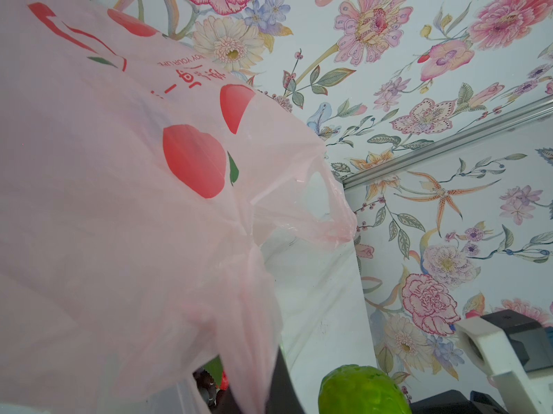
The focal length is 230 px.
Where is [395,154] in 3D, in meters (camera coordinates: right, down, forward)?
(0.405, -0.169, 0.826)

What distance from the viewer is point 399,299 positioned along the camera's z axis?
769 millimetres

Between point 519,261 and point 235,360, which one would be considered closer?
point 235,360

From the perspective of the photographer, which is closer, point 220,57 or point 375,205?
point 220,57

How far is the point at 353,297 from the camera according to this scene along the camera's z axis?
70.5 centimetres

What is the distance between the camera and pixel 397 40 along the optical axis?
48.2cm

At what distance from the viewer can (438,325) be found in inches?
27.32

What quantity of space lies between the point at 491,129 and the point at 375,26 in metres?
0.50

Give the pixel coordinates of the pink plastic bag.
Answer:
(75,178)

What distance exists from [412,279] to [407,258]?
0.06m

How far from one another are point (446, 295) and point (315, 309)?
41.8cm

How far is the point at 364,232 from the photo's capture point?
890 mm

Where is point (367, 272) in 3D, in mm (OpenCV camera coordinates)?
(316, 215, 850)

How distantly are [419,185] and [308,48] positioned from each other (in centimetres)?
57.5

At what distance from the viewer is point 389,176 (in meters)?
0.88

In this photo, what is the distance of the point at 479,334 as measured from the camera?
19.5cm

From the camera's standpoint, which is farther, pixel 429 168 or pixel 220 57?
pixel 429 168

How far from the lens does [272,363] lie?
7.1 centimetres
